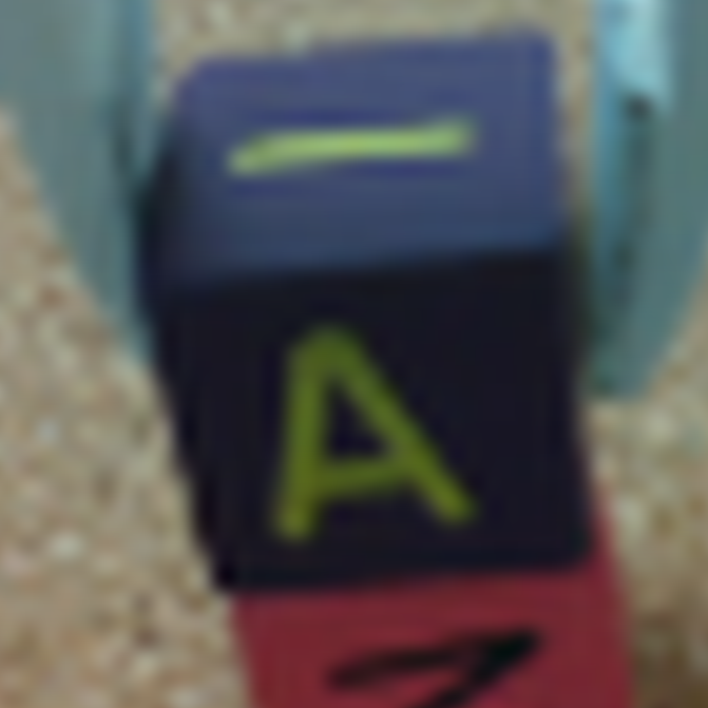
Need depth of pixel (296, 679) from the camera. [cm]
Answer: 18.6cm.
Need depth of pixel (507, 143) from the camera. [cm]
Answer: 17.6cm.
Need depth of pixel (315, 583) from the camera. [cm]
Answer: 18.7cm.
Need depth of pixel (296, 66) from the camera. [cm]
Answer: 19.0cm.
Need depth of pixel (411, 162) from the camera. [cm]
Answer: 17.6cm.
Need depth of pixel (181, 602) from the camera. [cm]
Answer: 23.0cm.
